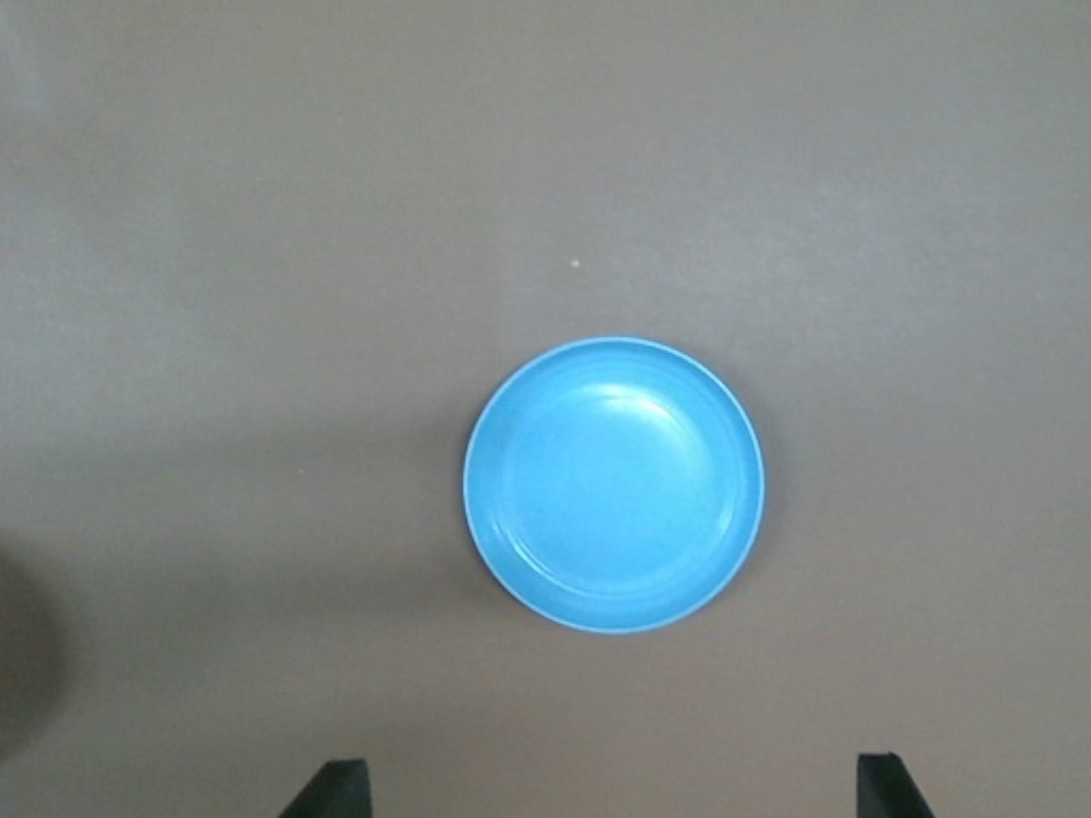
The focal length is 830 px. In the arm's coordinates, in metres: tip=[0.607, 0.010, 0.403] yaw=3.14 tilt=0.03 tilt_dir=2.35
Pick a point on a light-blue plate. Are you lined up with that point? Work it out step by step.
Light-blue plate: pixel (613, 464)
Spot straight below the gripper: (634, 474)
Offset right in the image ≈ -0.014 m
Offset up in the image ≈ 0.007 m
Image right, in the arm's axes = (cos(yaw), sin(yaw)) = (cos(3.14), sin(3.14)) = (-1.000, 0.002)
Image up, in the arm's axes = (-sin(yaw), cos(yaw)) = (-0.002, -1.000)
Move = offset right * image right + offset up * image up = -0.014 * (-1.000, 0.002) + 0.007 * (-0.002, -1.000) = (0.014, -0.007) m
Goal = tip + move = (0.607, 0.010) + (0.014, -0.007) = (0.621, 0.003) m
Distance to move = sqrt(0.014^2 + (-0.007)^2) = 0.016 m
Lined up (within 0.02 m)? 0.016 < 0.02, so yes
